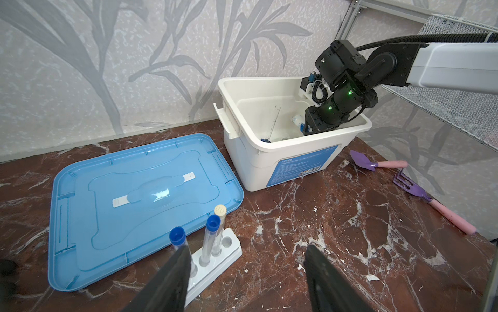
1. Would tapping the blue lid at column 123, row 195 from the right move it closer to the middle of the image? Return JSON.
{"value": "no"}
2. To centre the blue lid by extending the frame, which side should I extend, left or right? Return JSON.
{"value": "left"}
